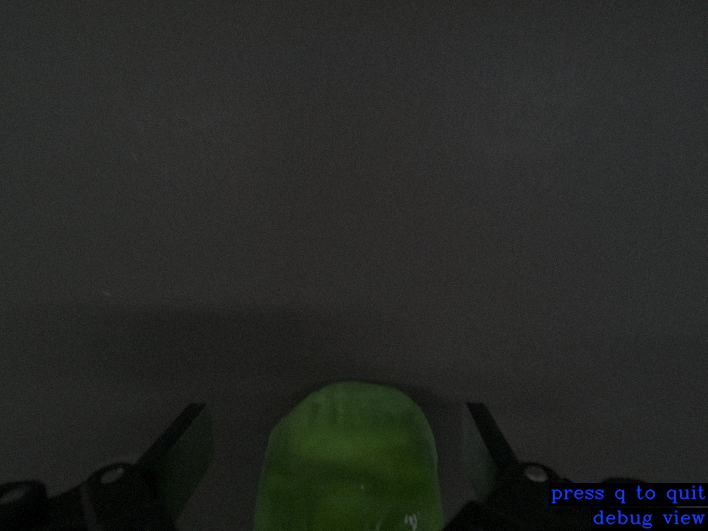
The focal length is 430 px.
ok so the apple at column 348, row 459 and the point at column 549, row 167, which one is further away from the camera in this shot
point at column 549, row 167

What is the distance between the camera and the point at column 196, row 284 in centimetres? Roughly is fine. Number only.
19

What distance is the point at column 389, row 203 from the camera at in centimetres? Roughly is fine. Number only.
19

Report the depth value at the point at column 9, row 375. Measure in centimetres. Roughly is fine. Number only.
19

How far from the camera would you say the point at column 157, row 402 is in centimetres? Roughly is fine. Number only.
19

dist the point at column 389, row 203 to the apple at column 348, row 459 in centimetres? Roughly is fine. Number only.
10

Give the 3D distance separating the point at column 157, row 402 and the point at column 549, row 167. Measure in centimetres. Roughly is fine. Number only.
20

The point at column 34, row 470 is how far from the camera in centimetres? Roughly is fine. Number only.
20

